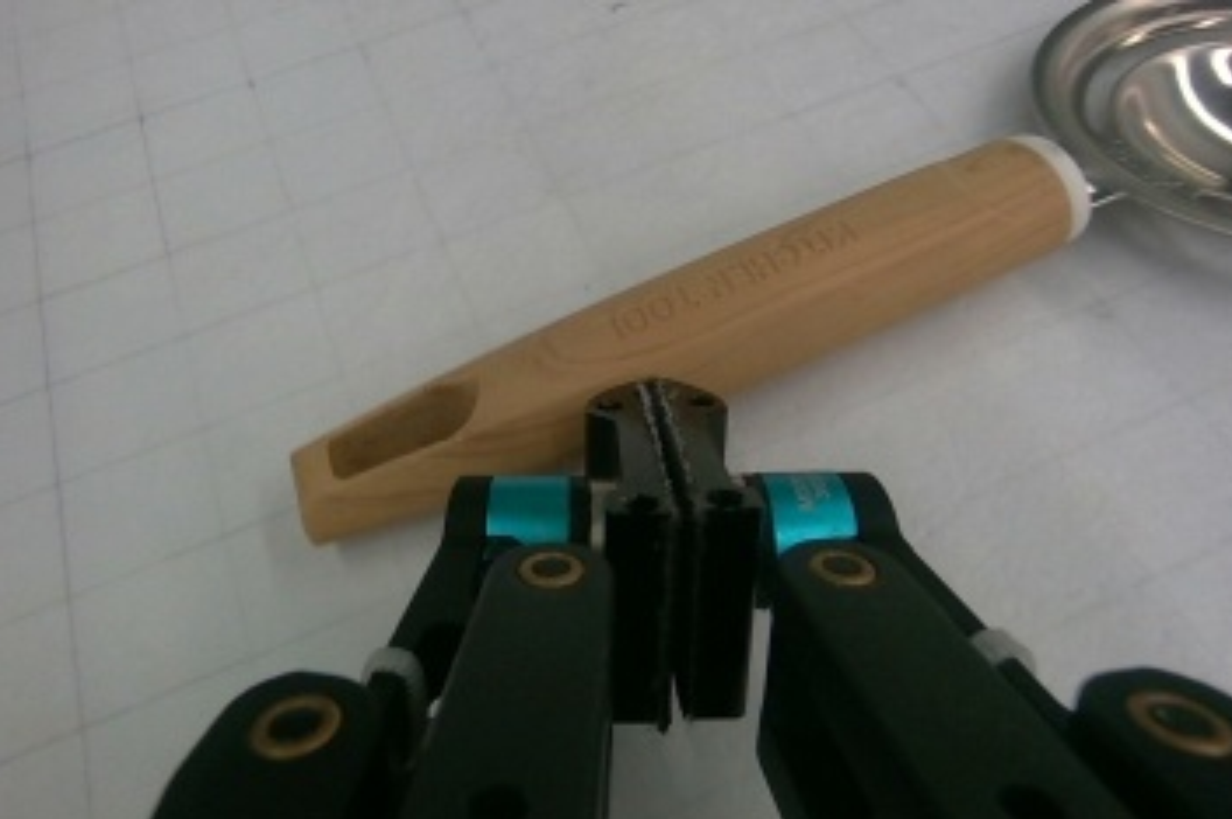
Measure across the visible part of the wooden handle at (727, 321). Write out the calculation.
Physical span ≈ 13.0 cm
Endpoints: (300, 497), (1080, 176)
Span in pixels = √((1080 - 300)² + (497 - 176)²) = 843 px
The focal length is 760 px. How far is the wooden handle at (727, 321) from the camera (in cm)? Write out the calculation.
Depth = focal length × physical span / span in pixels = 760 × 13.0 / 843 = 11.7 cm
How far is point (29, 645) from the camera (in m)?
0.110
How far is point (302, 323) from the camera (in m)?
0.132
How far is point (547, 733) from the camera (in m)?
0.049
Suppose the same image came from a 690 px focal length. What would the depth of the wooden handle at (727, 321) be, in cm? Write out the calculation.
Depth = focal length × physical span / span in pixels = 690 × 13.0 / 843 = 10.6 cm
